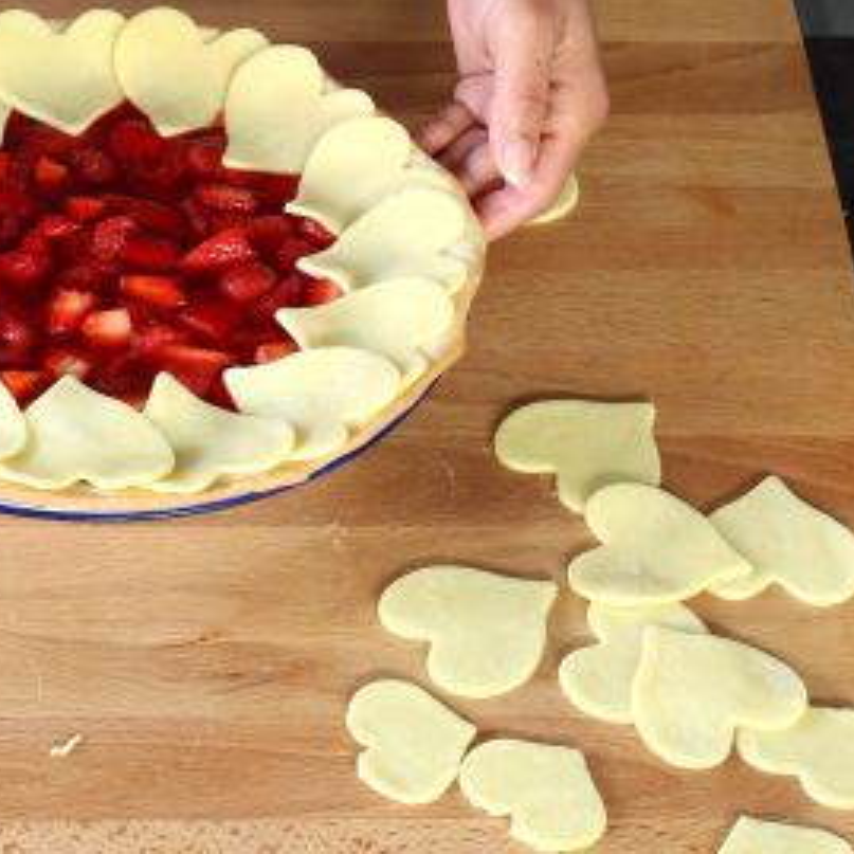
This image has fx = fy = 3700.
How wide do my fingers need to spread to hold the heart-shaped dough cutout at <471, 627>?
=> Somewhere near 6.4 cm.
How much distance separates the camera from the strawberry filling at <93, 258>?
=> Close to 146.1 cm.
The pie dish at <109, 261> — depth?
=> 145.9 cm or so.
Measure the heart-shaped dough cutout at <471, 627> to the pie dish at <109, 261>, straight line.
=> My estimate is 20.5 cm.
